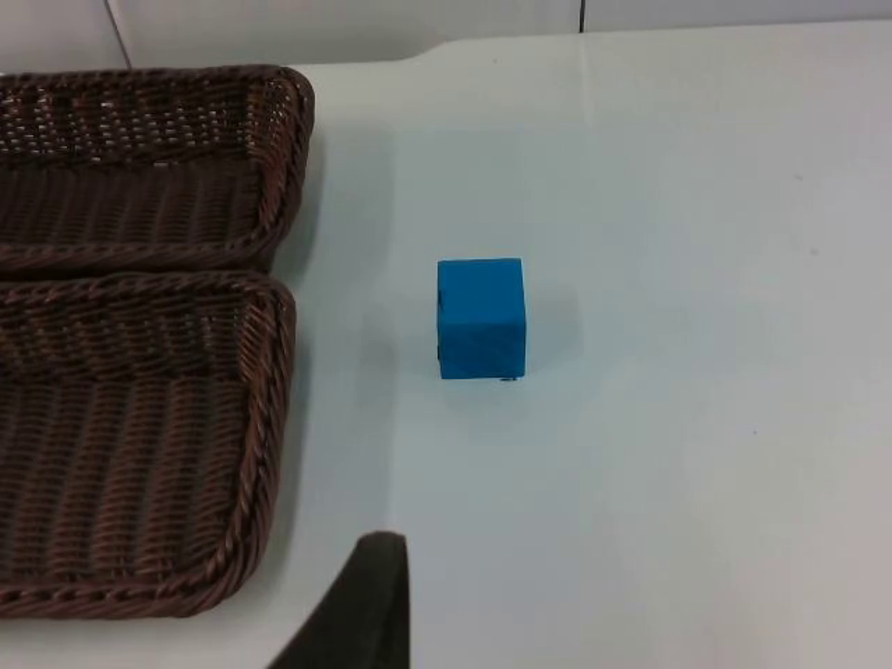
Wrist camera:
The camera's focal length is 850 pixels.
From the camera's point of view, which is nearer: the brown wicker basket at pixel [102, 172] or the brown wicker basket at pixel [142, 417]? the brown wicker basket at pixel [142, 417]
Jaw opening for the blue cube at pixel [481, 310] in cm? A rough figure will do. ~5 cm
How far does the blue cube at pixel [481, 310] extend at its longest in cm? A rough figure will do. ~7 cm
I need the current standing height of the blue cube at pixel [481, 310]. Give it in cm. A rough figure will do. ~5 cm
